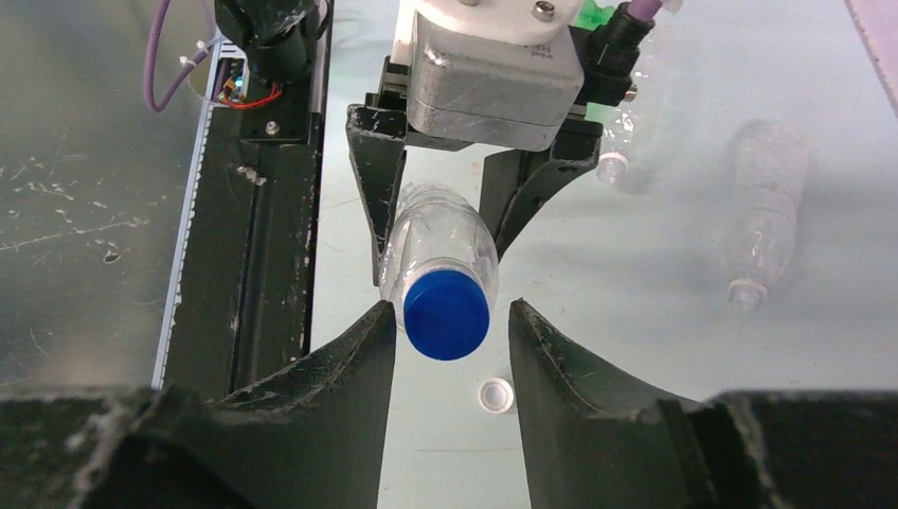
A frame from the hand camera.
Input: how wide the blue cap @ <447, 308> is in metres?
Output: ~0.028 meters.
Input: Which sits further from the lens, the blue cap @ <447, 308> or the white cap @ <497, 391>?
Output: The white cap.
